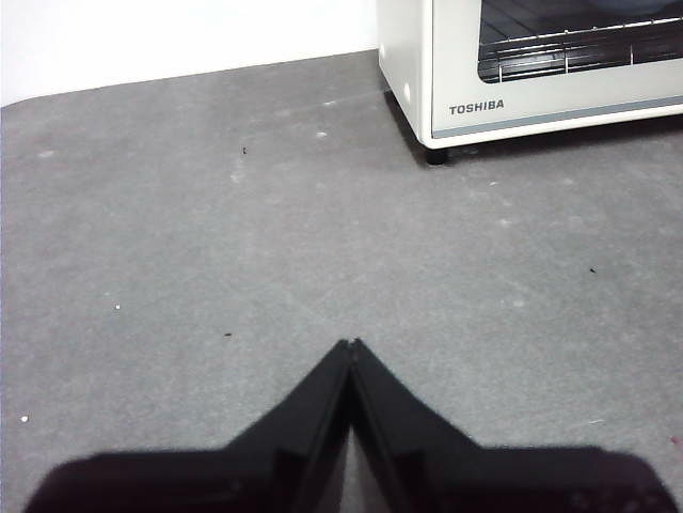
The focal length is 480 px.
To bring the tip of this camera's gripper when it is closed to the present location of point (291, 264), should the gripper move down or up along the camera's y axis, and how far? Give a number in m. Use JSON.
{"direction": "up", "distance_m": 0.025}

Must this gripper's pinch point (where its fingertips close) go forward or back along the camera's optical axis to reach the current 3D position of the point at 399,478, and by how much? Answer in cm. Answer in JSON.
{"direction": "back", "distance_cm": 5.6}

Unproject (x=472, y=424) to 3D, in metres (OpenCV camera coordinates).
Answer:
(0.055, 0.075, 0.217)

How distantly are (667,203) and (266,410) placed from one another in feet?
0.979

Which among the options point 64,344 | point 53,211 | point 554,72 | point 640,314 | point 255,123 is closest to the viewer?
point 640,314

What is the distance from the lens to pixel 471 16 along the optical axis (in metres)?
0.323

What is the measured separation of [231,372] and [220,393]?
0.044ft

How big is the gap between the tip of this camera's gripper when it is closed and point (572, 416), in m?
0.141

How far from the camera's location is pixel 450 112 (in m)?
0.363

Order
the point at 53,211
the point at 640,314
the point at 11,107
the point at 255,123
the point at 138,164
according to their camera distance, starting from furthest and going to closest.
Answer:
1. the point at 11,107
2. the point at 255,123
3. the point at 138,164
4. the point at 53,211
5. the point at 640,314

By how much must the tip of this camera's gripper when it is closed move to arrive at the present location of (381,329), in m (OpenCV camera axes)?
(0.017, 0.010, 0.145)

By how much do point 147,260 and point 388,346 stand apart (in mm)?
187

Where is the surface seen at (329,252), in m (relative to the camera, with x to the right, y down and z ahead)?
(-0.014, -0.003, 0.328)

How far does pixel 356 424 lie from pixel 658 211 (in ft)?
1.015

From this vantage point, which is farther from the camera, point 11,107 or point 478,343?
point 11,107

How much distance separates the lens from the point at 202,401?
9.51 inches

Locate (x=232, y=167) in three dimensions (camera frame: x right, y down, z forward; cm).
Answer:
(-10.7, -8.2, 44.1)

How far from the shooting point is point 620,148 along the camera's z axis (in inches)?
15.80

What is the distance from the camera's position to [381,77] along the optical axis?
592mm

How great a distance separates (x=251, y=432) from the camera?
0.084m

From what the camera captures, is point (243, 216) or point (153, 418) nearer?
point (153, 418)

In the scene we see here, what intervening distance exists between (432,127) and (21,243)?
326mm

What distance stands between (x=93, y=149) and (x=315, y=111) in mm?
232

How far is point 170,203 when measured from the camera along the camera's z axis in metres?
0.399

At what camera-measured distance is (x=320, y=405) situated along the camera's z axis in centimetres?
9.3

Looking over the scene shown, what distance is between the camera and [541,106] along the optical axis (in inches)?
14.46

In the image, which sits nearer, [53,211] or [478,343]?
[478,343]
